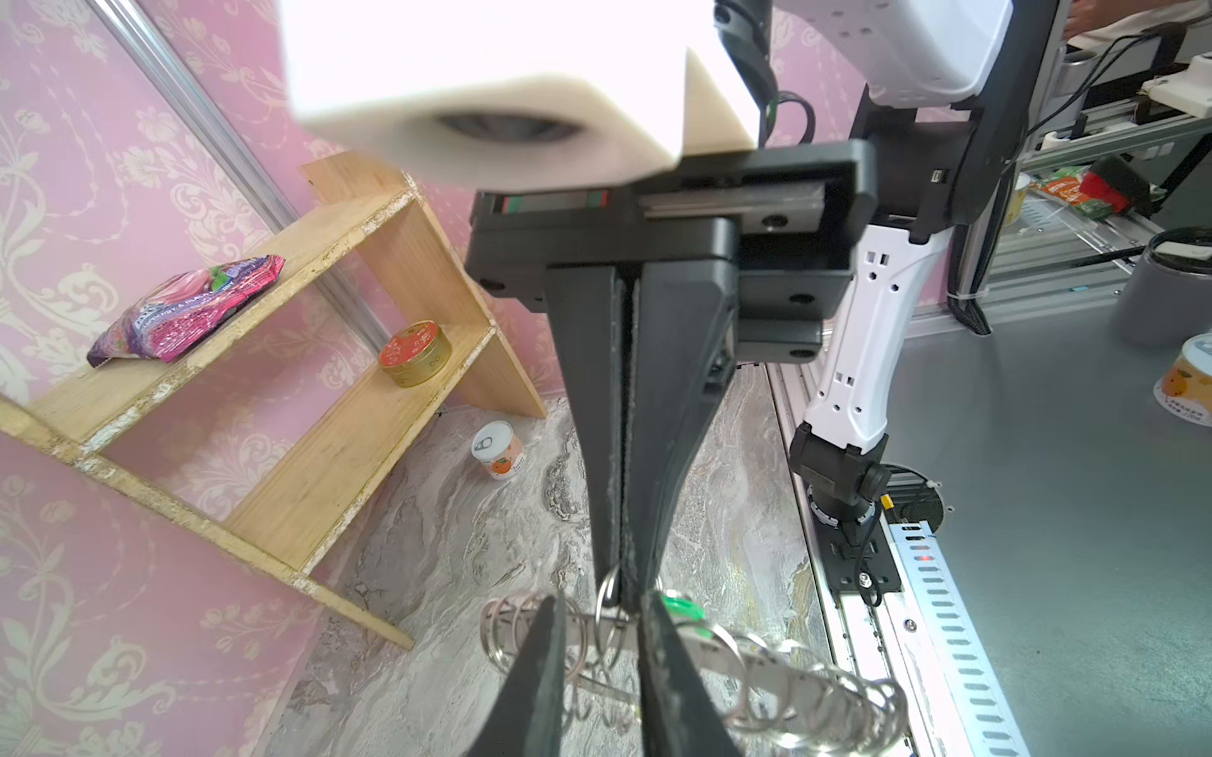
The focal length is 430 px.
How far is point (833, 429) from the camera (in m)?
0.42
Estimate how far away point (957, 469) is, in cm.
51.1
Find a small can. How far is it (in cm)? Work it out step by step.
Position in the image: (414, 356)
Opposite edges: (387, 373), (444, 335)
Size in the image = √((444 − 387)² + (373 − 335)²) = 69 px
True size ≈ 9.4 cm
Depth = focal length × true size ÷ size in the image = 430 × 9.4 ÷ 69 = 58.6 cm
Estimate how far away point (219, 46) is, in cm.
55.9
